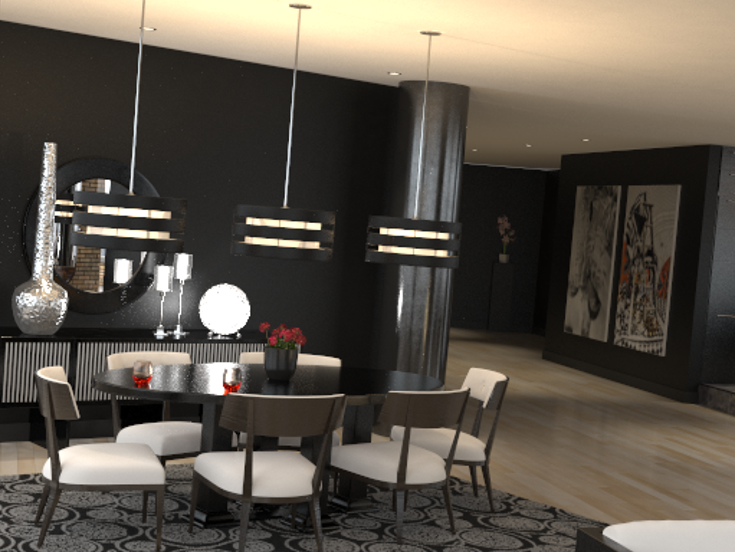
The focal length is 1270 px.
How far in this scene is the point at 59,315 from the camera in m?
8.02

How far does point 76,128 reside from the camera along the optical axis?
853 cm

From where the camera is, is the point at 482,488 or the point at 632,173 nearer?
the point at 482,488

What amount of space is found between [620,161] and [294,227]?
9.35 m

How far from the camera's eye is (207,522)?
255 inches

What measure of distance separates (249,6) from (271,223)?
1.22 meters

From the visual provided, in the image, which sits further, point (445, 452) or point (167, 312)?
point (167, 312)

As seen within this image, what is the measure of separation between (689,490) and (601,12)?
379 centimetres

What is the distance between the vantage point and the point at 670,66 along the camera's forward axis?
780 cm

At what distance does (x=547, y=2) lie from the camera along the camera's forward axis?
19.7 feet

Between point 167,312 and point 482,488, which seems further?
point 167,312

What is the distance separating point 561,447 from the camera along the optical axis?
390 inches

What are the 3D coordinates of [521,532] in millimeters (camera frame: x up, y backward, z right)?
(-1402, -6891, 840)

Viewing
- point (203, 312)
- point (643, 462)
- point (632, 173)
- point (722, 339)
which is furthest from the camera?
point (632, 173)

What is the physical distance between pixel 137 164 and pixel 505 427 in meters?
3.92

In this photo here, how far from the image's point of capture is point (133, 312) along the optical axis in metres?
8.90

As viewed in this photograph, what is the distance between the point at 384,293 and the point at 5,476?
3.53 meters

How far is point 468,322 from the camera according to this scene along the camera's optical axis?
69.6 feet

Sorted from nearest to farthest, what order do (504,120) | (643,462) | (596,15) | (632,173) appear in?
(596,15)
(643,462)
(504,120)
(632,173)

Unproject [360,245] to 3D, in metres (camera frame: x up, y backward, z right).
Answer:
(0.24, -10.08, -0.06)

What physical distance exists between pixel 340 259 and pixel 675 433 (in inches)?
138

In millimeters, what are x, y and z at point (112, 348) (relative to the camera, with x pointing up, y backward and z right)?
(-468, -8161, -1634)

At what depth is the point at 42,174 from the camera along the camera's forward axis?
8.01 m
